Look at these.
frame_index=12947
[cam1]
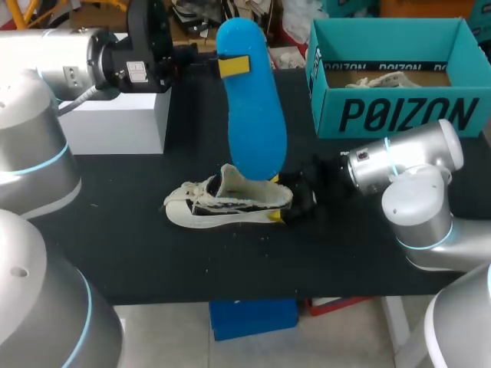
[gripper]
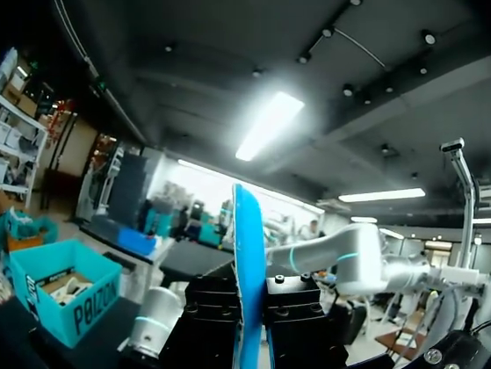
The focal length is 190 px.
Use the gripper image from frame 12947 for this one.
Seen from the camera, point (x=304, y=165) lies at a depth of 16.4 feet.
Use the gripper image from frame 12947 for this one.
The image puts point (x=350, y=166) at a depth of 13.4 feet.
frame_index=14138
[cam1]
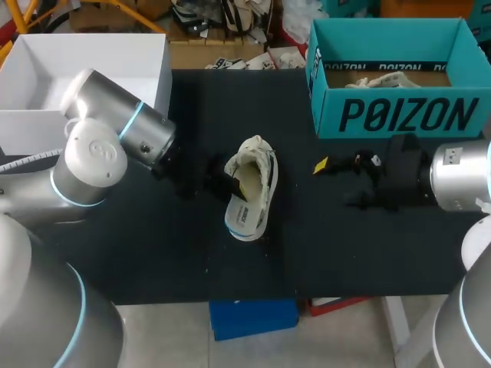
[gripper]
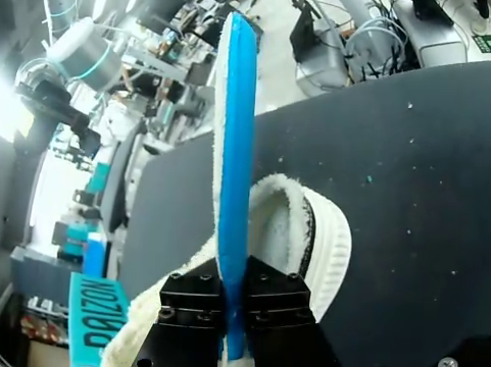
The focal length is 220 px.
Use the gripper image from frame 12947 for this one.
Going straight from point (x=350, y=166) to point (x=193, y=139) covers 16.2 feet.
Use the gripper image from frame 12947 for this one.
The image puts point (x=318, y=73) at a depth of 6.7 feet.
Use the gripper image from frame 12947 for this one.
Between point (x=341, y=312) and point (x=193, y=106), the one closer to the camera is point (x=341, y=312).
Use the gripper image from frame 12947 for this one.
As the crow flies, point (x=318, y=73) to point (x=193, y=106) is 9.8 feet.
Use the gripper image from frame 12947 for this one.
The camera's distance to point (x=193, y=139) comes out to 19.8 feet.
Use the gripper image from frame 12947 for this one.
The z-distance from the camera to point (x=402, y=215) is 15.8 feet.
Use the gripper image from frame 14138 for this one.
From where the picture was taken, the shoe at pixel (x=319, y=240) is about 0.4 feet away.
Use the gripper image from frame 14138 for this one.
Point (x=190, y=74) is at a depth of 5.6 feet.
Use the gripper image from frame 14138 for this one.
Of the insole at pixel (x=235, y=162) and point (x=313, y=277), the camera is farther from point (x=313, y=277).
